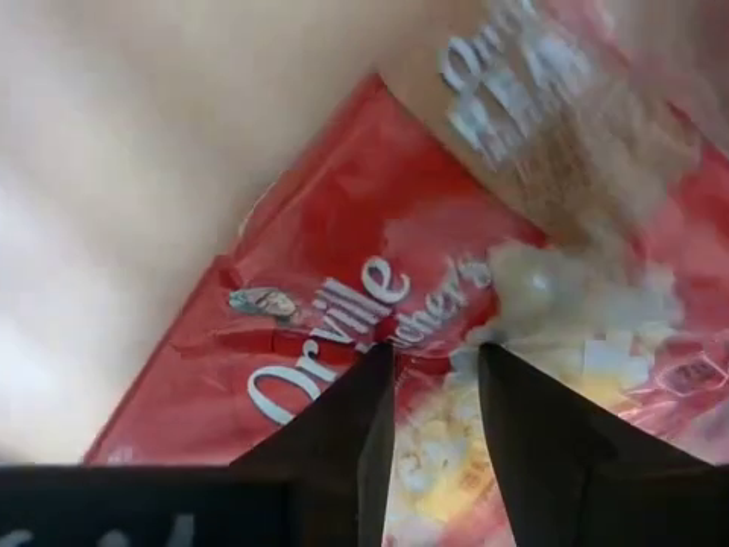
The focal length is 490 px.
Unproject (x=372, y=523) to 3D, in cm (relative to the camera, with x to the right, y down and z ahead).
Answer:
(0.1, 3.7, 7.1)

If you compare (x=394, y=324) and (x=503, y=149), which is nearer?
(x=503, y=149)

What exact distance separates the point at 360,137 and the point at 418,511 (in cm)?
9.5

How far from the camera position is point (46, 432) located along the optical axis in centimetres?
14.6

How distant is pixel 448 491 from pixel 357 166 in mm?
85

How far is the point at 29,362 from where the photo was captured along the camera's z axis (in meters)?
0.125

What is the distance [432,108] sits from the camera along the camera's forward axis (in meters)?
0.078

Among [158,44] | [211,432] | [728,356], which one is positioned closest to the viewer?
[158,44]

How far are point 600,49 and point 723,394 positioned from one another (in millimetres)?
82

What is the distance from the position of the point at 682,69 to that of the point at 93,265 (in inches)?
4.46

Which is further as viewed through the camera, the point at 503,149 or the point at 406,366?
the point at 406,366

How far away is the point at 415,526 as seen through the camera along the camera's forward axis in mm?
126

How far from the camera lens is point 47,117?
0.272ft

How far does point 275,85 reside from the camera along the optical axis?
7.7 cm

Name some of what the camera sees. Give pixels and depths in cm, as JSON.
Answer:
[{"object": "red bag", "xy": [307, 335], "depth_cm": 10.7}]

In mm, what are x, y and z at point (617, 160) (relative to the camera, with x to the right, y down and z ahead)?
(42, -19, 79)

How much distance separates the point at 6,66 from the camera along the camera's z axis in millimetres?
78

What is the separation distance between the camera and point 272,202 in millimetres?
91
